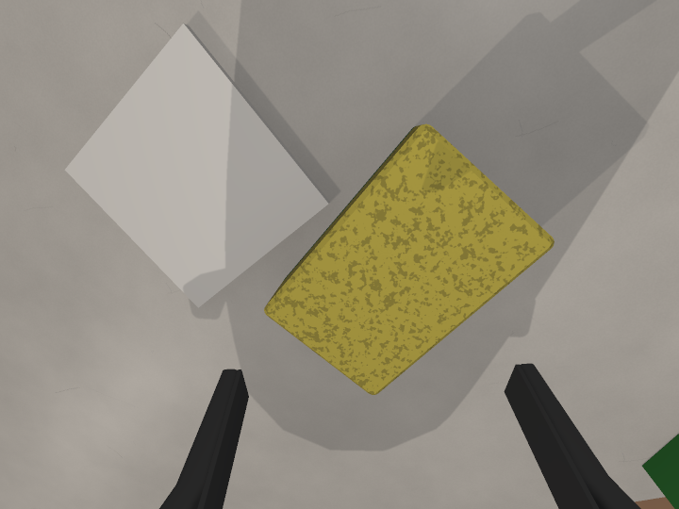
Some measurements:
lens-to-tile at (195, 172) distance	155 millimeters
distance from camera to the sponge at (405, 262)	126 millimeters
more distant: the spot at (504, 98) or the spot at (107, 380)	the spot at (107, 380)
